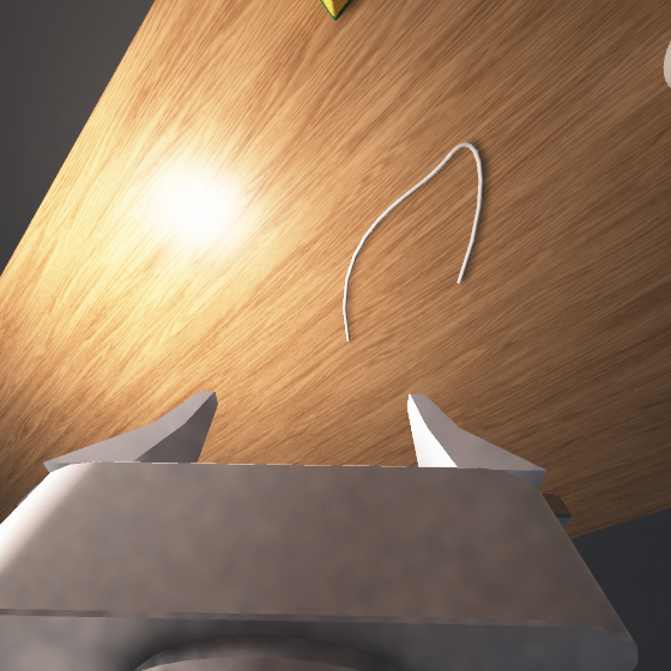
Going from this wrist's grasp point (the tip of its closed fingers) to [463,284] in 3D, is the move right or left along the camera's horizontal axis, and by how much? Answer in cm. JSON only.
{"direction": "right", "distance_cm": 15.0}

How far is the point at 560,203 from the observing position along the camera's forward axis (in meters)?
0.29

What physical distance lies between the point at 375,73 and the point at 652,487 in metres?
0.63

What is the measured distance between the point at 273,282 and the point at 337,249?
8.4 centimetres

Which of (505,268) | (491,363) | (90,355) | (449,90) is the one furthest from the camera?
(90,355)

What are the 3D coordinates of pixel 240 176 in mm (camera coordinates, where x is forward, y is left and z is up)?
(313, 98, 163)

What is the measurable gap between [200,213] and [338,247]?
0.15 m

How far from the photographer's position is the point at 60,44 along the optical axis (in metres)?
0.93

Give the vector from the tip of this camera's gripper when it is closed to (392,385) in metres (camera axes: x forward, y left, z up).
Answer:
(0.281, -0.084, -0.040)

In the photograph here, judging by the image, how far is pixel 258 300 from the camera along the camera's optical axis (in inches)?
14.58

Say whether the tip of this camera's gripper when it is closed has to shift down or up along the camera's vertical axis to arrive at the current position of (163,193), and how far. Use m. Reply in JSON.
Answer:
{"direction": "up", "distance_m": 0.178}

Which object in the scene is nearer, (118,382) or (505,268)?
(505,268)

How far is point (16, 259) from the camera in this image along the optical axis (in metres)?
0.38

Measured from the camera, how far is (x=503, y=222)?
30.6cm

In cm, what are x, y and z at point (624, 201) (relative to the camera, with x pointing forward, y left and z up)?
(28.8, -27.3, 12.6)

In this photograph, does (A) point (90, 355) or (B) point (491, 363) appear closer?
(B) point (491, 363)

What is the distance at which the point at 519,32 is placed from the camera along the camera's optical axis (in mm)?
245

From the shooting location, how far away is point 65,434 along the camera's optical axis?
0.51 metres

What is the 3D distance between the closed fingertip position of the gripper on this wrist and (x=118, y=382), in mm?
456

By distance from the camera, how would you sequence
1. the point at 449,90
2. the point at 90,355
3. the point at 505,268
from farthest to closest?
1. the point at 90,355
2. the point at 505,268
3. the point at 449,90

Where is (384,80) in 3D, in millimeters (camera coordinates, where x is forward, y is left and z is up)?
(267, -43, 223)

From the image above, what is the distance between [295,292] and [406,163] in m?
0.18

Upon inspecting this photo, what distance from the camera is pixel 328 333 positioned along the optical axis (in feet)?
1.25

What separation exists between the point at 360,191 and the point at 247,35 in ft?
0.52

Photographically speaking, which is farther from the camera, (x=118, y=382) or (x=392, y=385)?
(x=118, y=382)

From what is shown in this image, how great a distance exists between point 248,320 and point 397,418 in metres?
0.24

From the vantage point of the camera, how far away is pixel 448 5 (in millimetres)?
243
